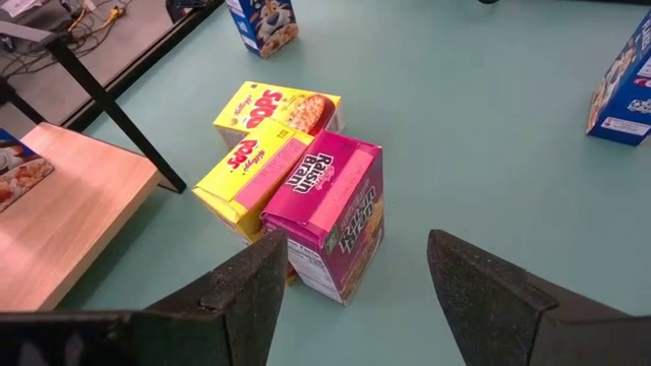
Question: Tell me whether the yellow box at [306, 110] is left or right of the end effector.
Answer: left

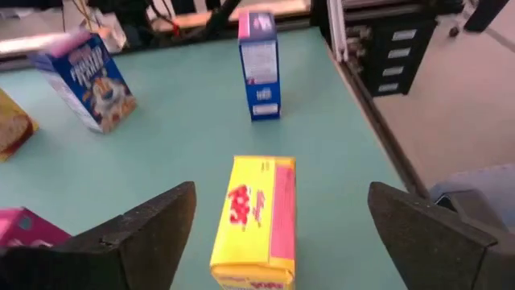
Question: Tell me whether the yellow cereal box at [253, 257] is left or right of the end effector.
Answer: left

